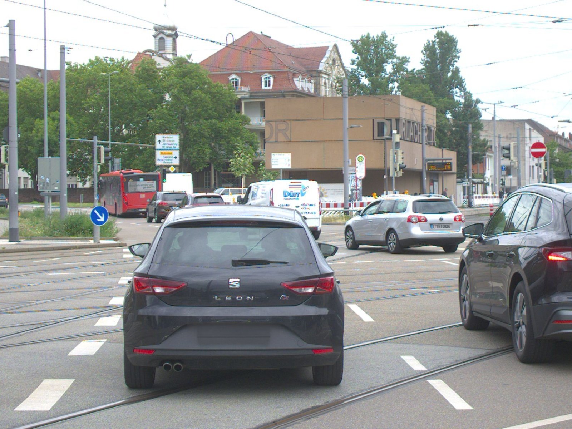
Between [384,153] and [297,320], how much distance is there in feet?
232

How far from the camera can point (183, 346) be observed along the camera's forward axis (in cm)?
870

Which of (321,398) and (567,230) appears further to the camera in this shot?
(567,230)

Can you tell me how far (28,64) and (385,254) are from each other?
1637 centimetres

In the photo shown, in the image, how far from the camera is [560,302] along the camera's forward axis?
9.87 m

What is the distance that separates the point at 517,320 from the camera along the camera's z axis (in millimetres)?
11453

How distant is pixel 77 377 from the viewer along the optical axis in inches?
402

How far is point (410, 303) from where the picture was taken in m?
16.9

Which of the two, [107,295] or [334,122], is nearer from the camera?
[107,295]

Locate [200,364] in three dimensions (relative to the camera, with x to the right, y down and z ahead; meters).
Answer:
(-0.60, 1.05, 8.66)

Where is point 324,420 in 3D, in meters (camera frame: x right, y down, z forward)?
(0.26, 1.39, 8.30)

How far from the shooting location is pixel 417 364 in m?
11.0

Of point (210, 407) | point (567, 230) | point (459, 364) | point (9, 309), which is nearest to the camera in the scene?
point (210, 407)

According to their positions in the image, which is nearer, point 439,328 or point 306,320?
point 306,320

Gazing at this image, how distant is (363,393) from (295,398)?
658mm

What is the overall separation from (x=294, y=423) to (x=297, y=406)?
0.44 m

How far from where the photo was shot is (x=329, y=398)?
9.23 m

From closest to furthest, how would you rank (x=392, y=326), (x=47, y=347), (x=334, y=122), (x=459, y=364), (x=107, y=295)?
(x=459, y=364), (x=47, y=347), (x=392, y=326), (x=107, y=295), (x=334, y=122)

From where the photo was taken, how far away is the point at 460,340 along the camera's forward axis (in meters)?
12.6

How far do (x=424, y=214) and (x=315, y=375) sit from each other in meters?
21.5

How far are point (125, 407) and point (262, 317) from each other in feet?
4.02

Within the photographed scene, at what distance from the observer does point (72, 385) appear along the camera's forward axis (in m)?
9.83

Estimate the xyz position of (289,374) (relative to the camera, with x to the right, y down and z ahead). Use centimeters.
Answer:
(2, 114, 877)
